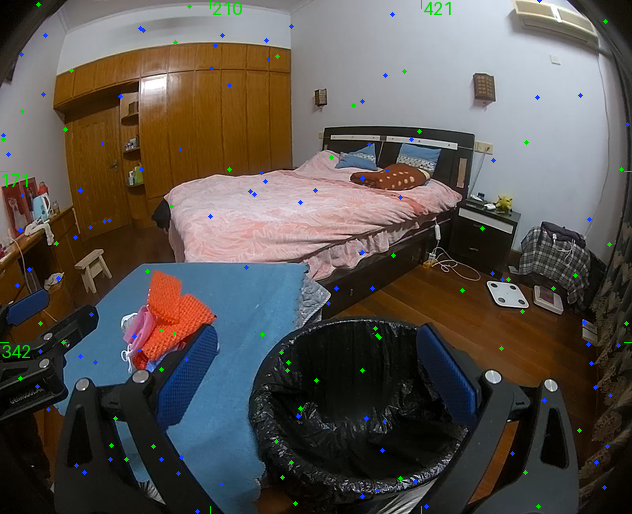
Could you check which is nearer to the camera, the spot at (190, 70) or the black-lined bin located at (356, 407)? That's the black-lined bin located at (356, 407).
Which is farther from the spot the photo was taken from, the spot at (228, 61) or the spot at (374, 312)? That's the spot at (228, 61).
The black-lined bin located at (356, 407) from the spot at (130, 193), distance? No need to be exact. ~3.6 m
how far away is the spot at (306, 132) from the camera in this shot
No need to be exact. Around 3.2 m.
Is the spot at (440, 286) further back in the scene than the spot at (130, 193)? Nope.
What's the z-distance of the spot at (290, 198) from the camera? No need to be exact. Looks like 1.3 m.
